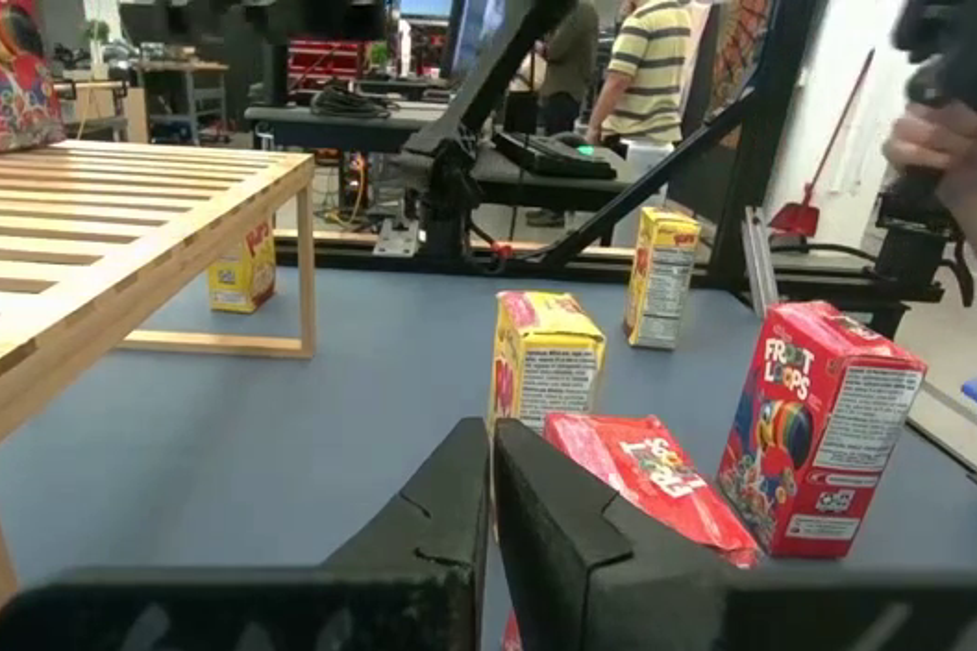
Operator: Break down the path from the hand to the wooden rack at (17,252) into its three gripper-frame parts. Use a full sentence.
Robot: In the tool frame, the wooden rack at (17,252) is offset from the fingertips by 0.153 meters to the left, 0.014 meters up and 0.103 meters forward.
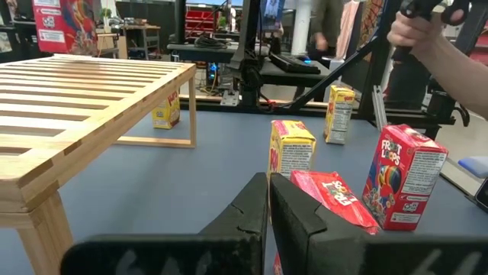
Operator: Break down the path from the hand to the wooden rack at (77,98) into its three gripper-frame parts. Use a full sentence.
Robot: In the tool frame, the wooden rack at (77,98) is offset from the fingertips by 0.159 meters to the left, 0.016 meters up and 0.117 meters forward.
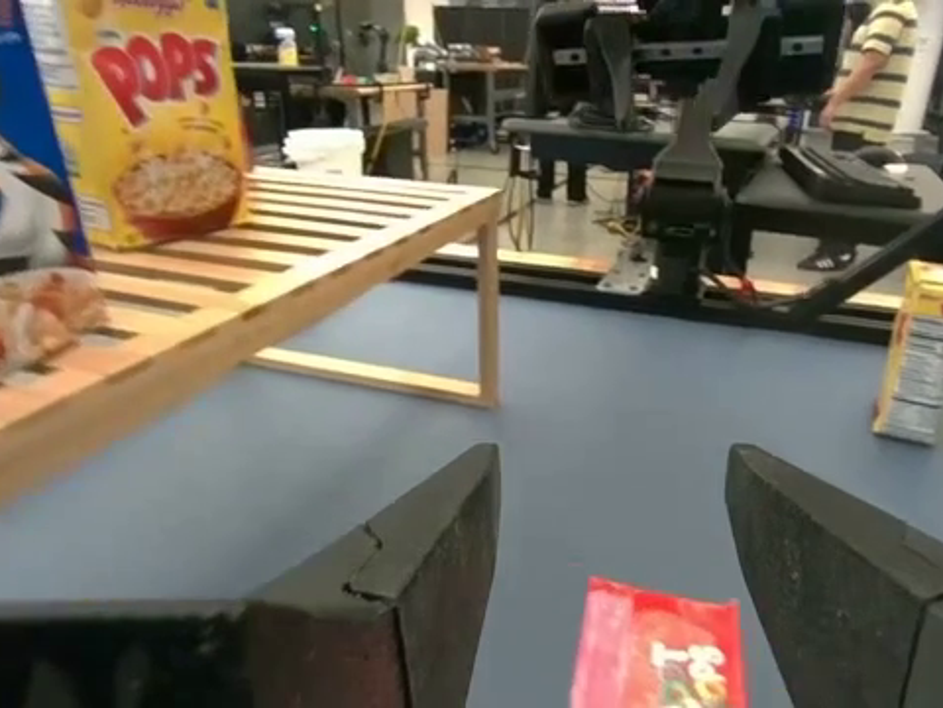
Operator: Break down the path from the hand to the blue cereal box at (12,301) into its three gripper-frame parts. Use a full sentence.
Robot: In the tool frame, the blue cereal box is offset from the fingertips by 0.157 meters to the left, 0.012 meters up and 0.067 meters forward.
